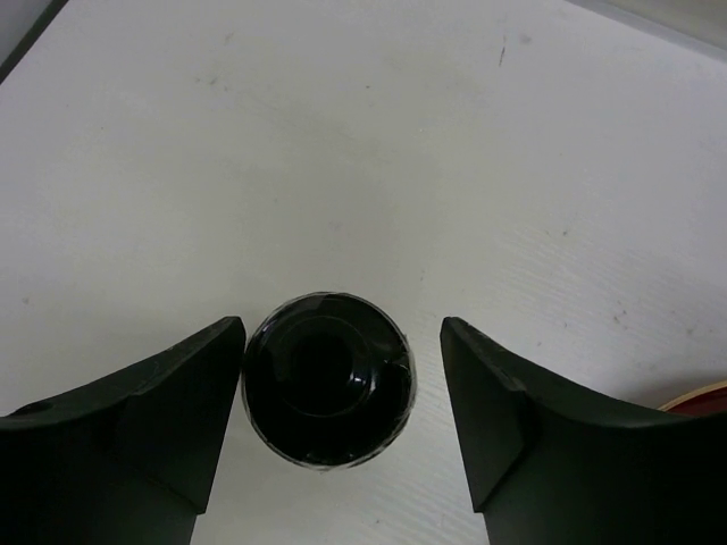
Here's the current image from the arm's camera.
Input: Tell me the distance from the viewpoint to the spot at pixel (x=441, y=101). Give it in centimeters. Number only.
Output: 29.5
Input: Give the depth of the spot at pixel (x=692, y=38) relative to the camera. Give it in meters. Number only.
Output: 0.315
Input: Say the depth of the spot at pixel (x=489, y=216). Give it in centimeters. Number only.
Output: 27.6
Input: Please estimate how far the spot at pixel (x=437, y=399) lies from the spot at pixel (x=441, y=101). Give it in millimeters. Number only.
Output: 192
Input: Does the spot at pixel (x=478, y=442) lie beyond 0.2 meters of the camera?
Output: Nope.
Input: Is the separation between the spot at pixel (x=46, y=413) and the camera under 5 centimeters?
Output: Nope.
